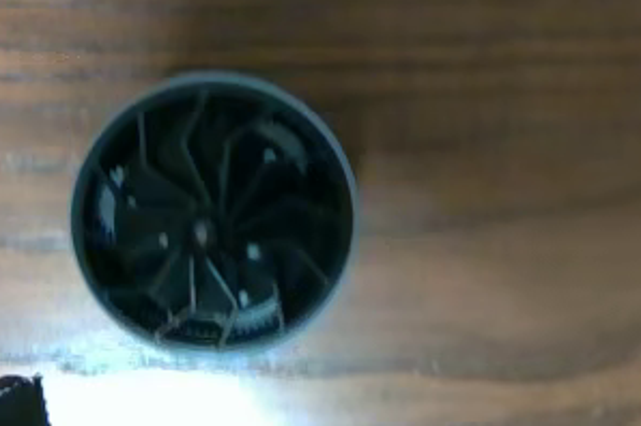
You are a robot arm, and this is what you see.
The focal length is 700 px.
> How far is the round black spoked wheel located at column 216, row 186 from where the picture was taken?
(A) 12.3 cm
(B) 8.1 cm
A
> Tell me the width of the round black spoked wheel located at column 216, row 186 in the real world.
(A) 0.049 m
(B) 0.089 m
A
